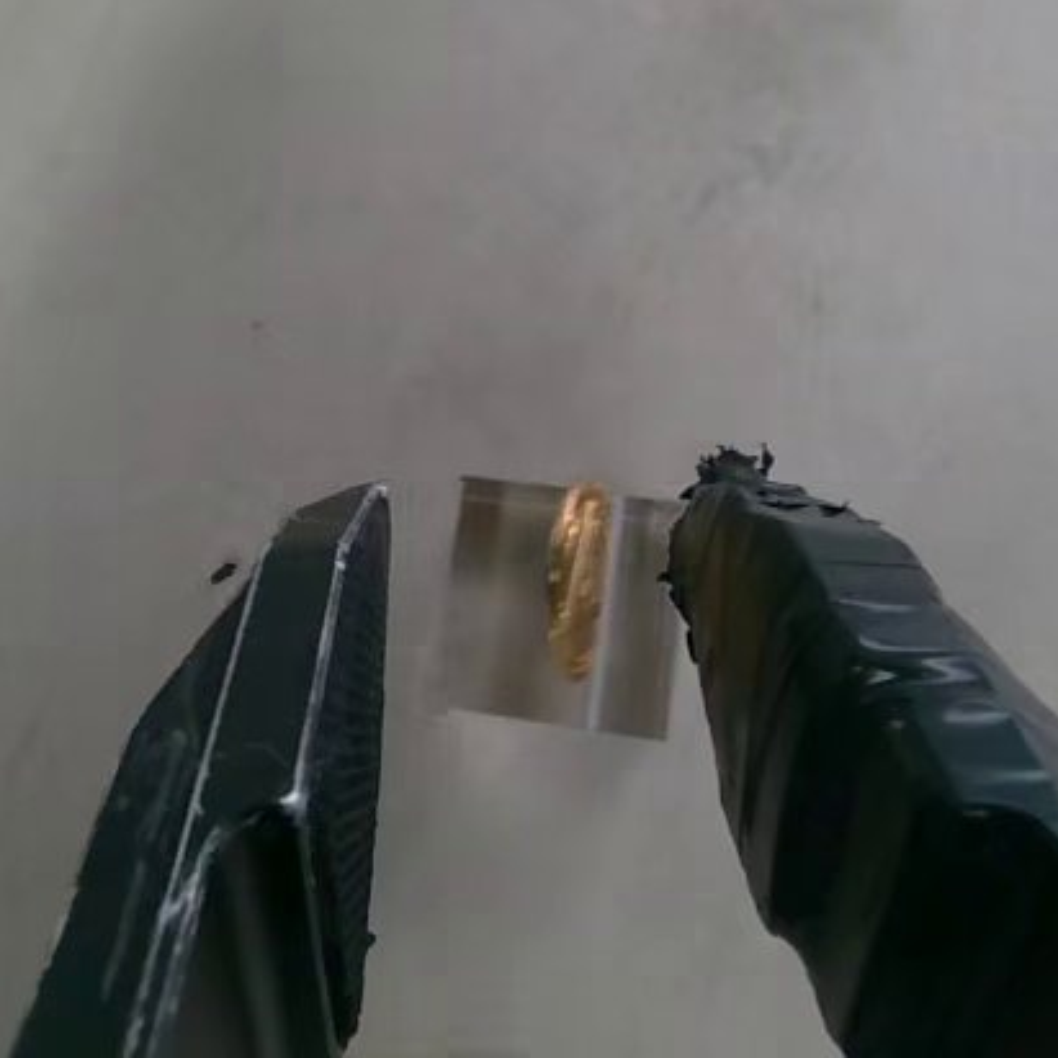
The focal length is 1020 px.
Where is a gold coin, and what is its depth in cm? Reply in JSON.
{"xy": [577, 570], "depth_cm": 12.4}
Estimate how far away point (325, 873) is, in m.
0.064
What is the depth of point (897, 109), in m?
0.161
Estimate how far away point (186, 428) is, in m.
0.148
